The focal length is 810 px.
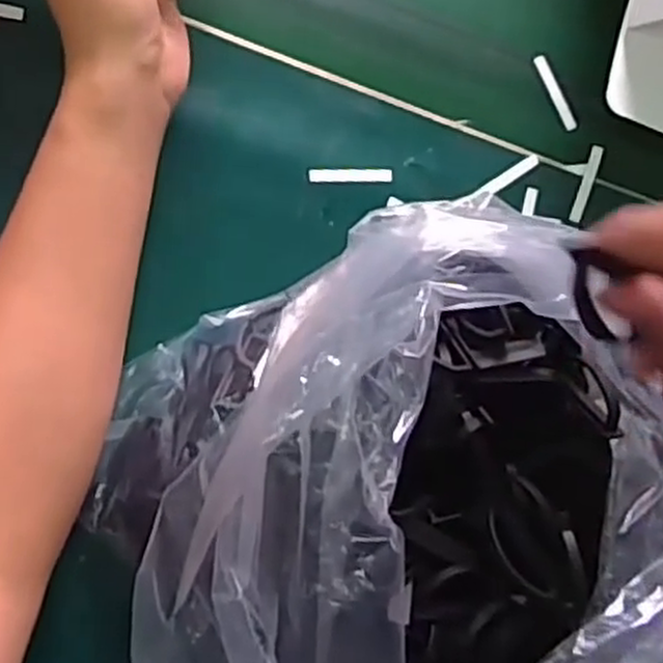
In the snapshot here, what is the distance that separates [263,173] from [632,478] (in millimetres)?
230

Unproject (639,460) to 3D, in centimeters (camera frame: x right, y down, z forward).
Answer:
(14.0, 5.8, 38.6)

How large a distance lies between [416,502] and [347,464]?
0.066 metres

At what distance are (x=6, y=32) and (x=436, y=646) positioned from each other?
1.174 ft

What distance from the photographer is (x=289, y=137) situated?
420 mm

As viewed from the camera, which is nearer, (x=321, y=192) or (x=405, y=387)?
(x=405, y=387)

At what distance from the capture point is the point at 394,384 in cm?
32.8

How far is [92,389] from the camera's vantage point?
13.91 inches

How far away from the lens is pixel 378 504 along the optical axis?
12.67 inches

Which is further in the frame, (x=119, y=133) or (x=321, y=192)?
(x=321, y=192)

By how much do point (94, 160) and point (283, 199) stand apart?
115 mm

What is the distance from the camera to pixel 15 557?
32.4 centimetres

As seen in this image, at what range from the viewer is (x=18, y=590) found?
1.069 feet

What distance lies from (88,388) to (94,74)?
13.6 centimetres

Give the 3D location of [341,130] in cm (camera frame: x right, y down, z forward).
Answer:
(0.5, -10.9, 43.1)

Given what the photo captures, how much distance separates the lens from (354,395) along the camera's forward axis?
33.0cm

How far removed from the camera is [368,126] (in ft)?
1.432

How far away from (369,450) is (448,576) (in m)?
0.089

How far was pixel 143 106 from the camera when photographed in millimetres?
348

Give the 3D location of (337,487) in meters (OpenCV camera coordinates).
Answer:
(0.001, 0.061, 0.326)
